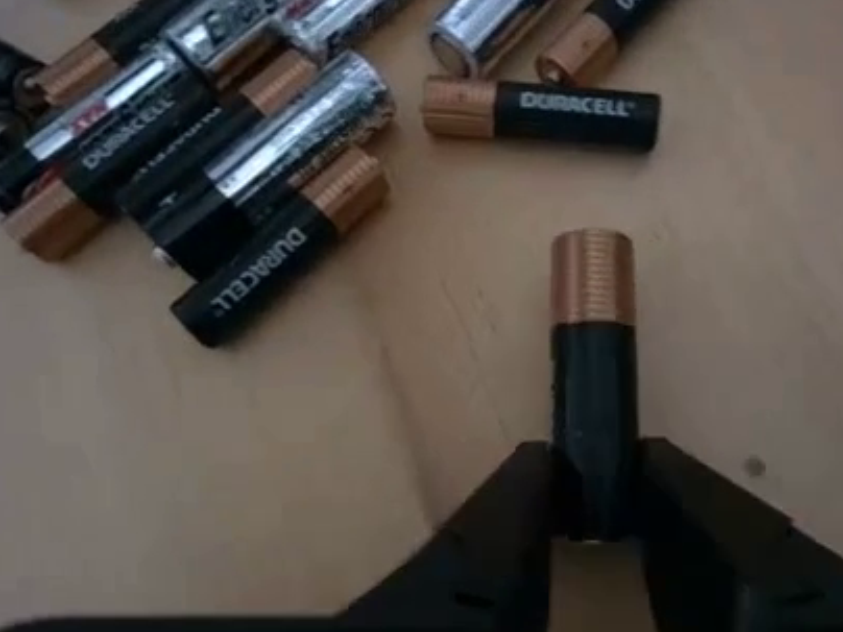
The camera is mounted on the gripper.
Prompt: Width of the black-and-copper Duracell battery near (291,245) please.
(a) 10 mm (b) 22 mm
Response: a

Prompt: longest dimension the black-and-copper Duracell battery near (291,245)
(a) 43 mm (b) 81 mm
Response: a

Prompt: What's the range from the camera to the black-and-copper Duracell battery near (291,245)?
(a) 56 mm (b) 116 mm (c) 238 mm (d) 27 mm
Response: b

